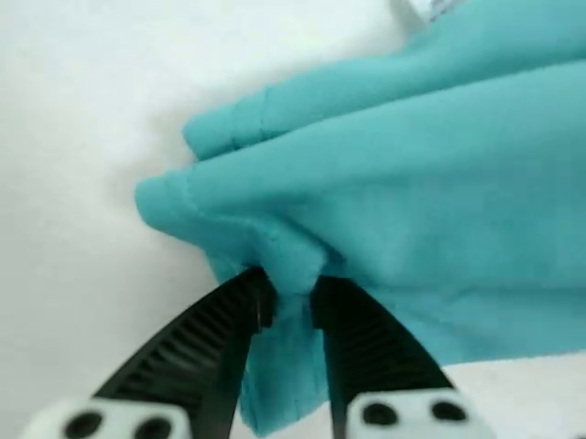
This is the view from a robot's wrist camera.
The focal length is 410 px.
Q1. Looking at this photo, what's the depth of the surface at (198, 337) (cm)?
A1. 10

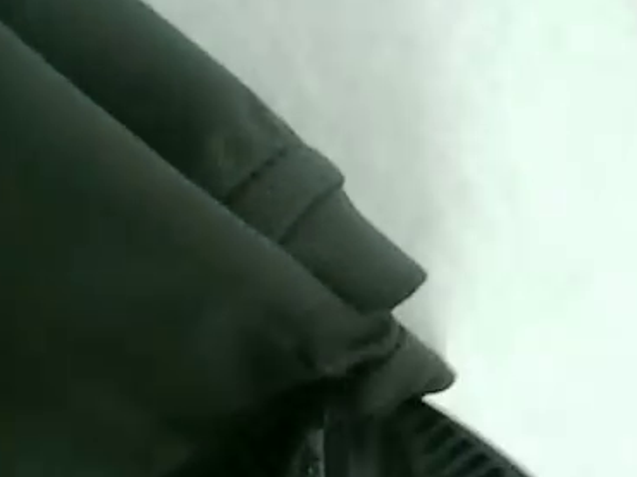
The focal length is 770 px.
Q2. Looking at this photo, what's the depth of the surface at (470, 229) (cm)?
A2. 12

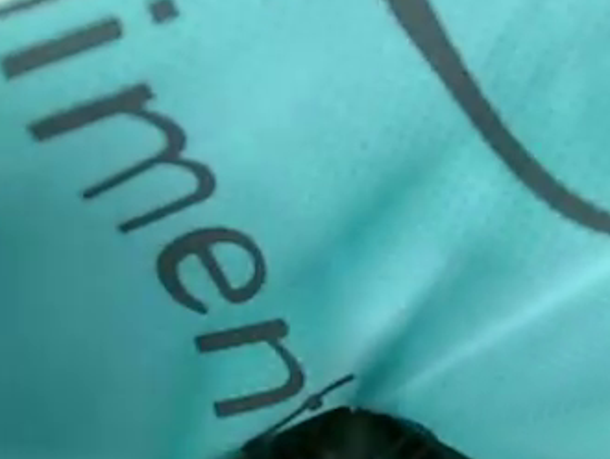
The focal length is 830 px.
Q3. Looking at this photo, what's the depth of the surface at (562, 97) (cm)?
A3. 11

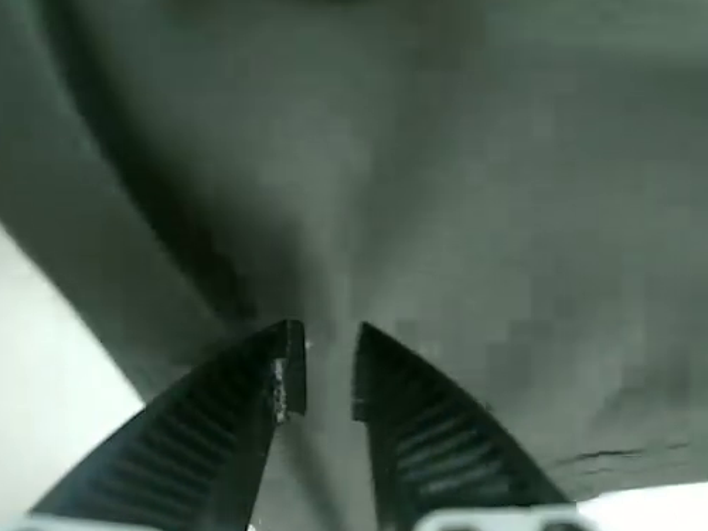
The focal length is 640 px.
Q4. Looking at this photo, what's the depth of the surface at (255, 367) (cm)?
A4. 12

